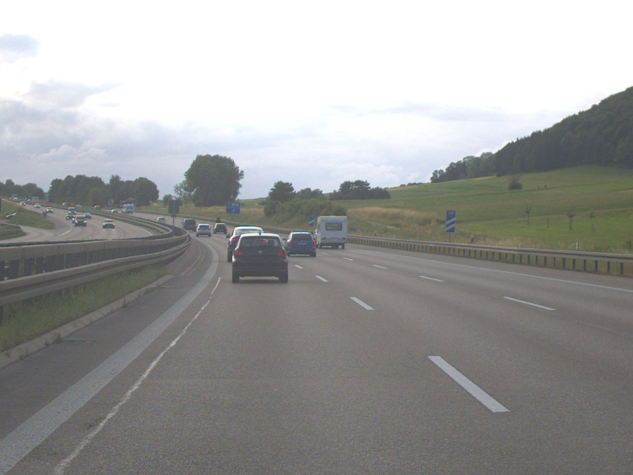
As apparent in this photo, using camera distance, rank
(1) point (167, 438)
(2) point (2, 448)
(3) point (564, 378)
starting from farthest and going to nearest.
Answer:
1. (3) point (564, 378)
2. (1) point (167, 438)
3. (2) point (2, 448)

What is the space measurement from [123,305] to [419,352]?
1069 centimetres

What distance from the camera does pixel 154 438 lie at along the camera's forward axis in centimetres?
1164

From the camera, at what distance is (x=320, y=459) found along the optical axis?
10666 mm

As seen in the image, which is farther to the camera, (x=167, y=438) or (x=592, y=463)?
(x=167, y=438)

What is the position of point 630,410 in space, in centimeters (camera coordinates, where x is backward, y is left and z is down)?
(-1365, -268, 146)

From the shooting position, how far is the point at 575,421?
12741mm

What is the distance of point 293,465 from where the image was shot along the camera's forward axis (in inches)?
410

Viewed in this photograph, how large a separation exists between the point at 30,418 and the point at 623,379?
6.58 m

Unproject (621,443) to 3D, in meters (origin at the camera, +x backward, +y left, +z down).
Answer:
(-11.50, -2.19, 1.47)

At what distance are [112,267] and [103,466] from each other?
73.7ft

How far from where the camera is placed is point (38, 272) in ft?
82.0

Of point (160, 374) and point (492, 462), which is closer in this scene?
point (492, 462)

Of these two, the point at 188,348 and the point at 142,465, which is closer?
the point at 142,465

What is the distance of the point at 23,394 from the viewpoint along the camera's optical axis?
1453cm

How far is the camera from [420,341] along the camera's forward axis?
22.0m

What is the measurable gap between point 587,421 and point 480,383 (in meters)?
3.08

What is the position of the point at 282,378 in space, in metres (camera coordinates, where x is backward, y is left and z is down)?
(-16.42, 0.35, 1.44)

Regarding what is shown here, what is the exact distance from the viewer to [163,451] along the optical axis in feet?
35.9

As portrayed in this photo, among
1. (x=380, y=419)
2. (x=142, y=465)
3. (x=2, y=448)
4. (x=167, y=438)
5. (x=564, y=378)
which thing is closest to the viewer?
(x=142, y=465)

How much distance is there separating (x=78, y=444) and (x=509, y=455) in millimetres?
3027

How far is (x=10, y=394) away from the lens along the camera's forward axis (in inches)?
571

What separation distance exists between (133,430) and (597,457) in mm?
3557
